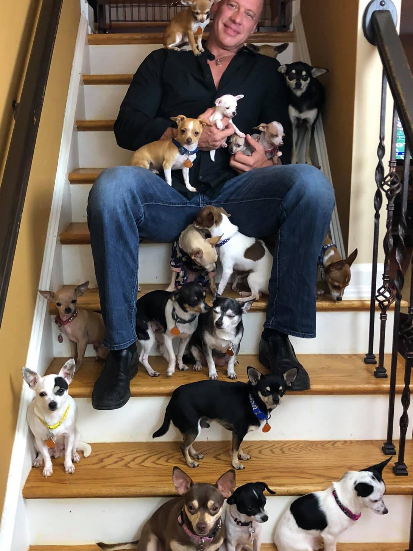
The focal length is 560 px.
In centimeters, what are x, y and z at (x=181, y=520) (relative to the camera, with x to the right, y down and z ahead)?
(-6, 61, 138)

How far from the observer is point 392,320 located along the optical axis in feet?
6.70

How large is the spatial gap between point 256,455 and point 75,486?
0.54 m

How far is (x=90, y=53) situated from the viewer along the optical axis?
2764 millimetres

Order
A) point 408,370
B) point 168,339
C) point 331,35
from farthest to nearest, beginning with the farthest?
point 331,35 > point 168,339 > point 408,370

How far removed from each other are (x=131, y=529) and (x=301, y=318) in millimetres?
801

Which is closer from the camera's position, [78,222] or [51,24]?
[51,24]

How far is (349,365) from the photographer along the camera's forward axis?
1888 mm

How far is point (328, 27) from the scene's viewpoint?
89.6 inches

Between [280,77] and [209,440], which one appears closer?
[209,440]

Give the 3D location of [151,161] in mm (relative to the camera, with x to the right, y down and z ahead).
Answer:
(-201, -420, 2075)

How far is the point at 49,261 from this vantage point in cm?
195

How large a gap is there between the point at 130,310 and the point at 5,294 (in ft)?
1.63

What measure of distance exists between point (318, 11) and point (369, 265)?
1.15 metres

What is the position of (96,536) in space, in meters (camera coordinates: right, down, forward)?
(-0.32, 0.75, 1.60)

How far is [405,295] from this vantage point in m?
3.06

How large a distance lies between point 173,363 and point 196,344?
0.10 m

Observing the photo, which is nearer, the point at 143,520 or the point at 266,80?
the point at 143,520

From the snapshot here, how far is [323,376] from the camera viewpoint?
5.89ft

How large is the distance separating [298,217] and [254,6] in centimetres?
96

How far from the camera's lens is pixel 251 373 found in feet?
5.10

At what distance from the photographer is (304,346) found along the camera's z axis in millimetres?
1985

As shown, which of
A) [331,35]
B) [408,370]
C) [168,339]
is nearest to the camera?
[408,370]
